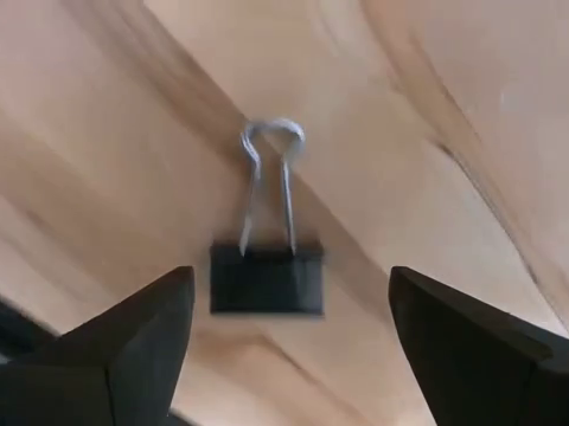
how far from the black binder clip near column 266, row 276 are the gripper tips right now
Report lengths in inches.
0.5 in
